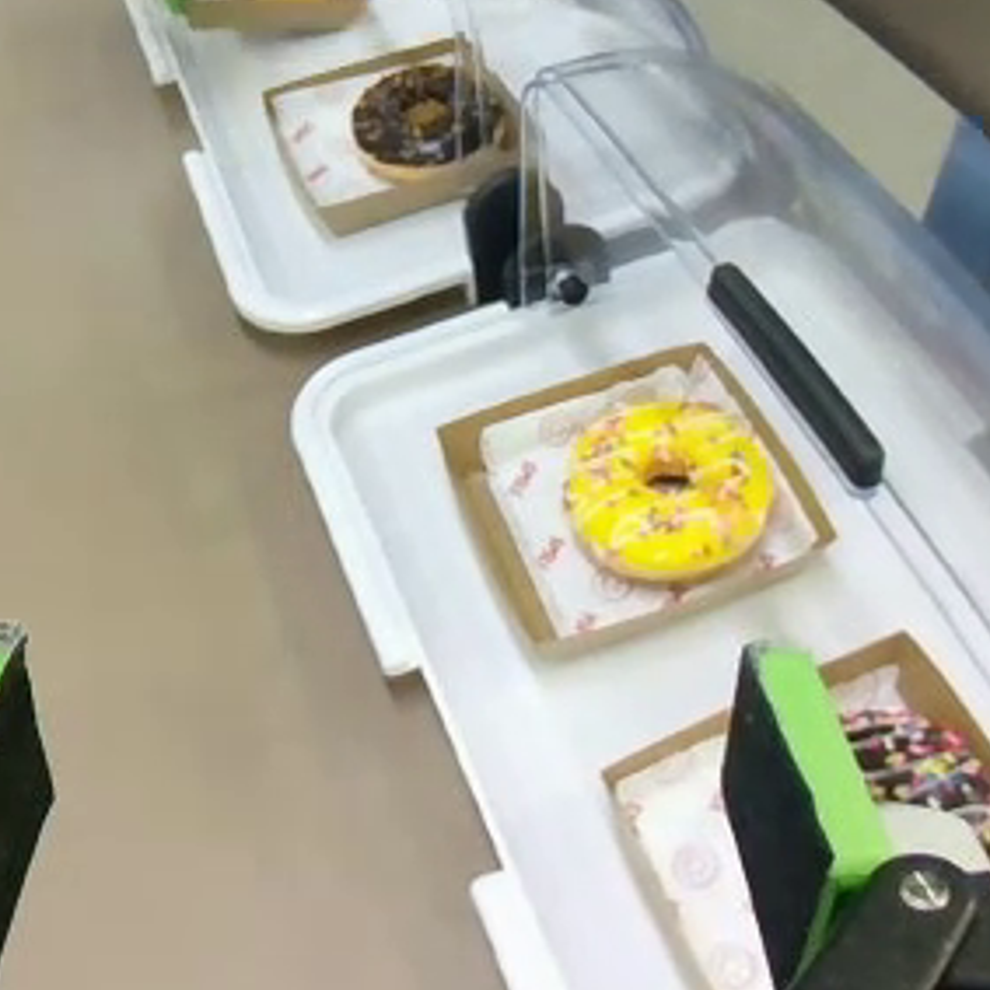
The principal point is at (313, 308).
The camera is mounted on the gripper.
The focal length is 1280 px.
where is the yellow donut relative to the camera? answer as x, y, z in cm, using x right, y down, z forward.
(16.0, 7.7, 55.0)
